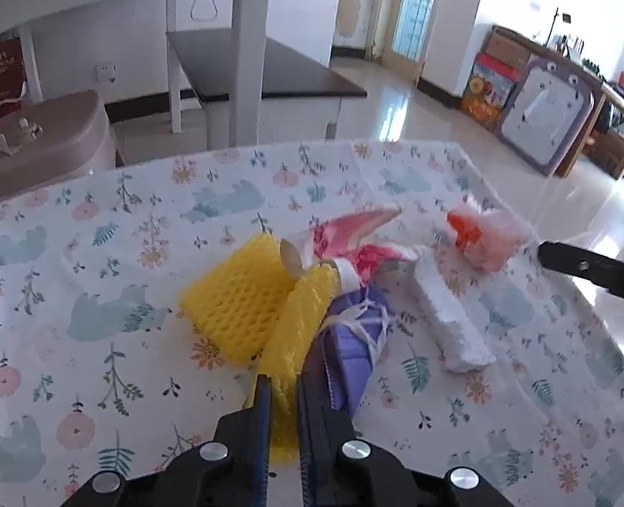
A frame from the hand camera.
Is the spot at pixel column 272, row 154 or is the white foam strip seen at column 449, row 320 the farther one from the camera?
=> Probably the spot at pixel column 272, row 154.
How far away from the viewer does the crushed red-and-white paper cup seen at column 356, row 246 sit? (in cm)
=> I'd say 20.8 centimeters.
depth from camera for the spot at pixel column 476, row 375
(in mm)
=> About 196 millimeters from the camera.
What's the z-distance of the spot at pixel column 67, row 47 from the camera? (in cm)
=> The depth is 102.8 centimeters.
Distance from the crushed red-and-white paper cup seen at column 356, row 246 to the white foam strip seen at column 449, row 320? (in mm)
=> Looks like 77 millimeters.
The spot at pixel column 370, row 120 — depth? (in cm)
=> 178.2 centimeters.
